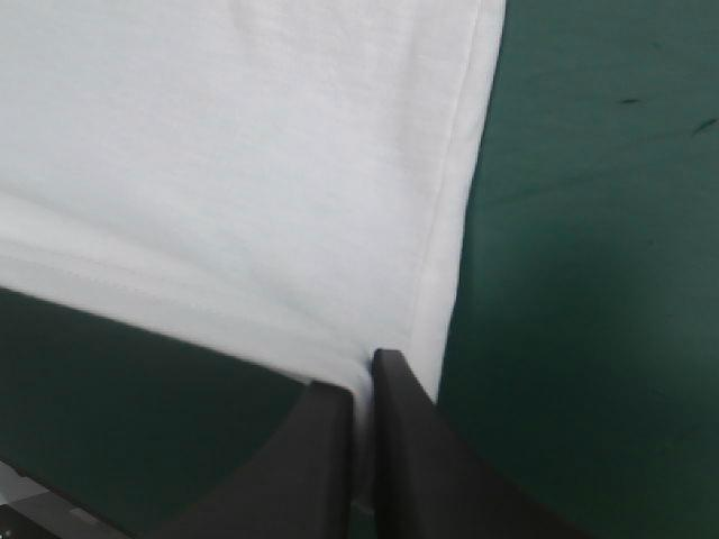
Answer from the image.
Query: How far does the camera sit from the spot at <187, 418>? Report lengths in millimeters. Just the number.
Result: 193
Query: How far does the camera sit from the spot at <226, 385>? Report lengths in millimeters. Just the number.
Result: 187
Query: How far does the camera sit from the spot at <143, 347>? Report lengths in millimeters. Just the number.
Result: 199
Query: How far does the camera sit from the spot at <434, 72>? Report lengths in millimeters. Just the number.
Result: 163
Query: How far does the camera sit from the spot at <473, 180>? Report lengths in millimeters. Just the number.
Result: 160
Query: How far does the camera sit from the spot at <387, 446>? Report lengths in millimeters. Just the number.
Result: 85
